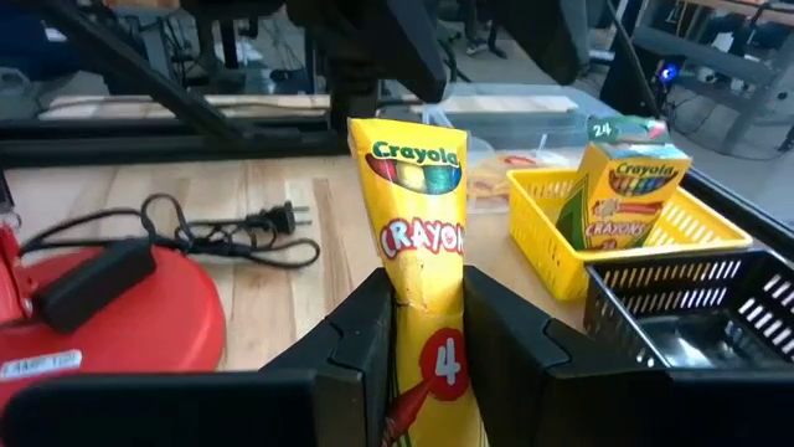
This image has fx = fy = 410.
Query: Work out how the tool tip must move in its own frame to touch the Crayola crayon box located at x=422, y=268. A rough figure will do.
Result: Left 4 mm; up 13 mm; back 13 mm.
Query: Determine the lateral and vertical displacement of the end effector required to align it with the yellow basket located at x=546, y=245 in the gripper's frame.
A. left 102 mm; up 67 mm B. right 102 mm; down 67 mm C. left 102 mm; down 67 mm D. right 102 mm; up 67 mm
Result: B.
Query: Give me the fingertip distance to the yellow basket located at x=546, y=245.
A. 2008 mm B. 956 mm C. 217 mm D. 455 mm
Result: C.
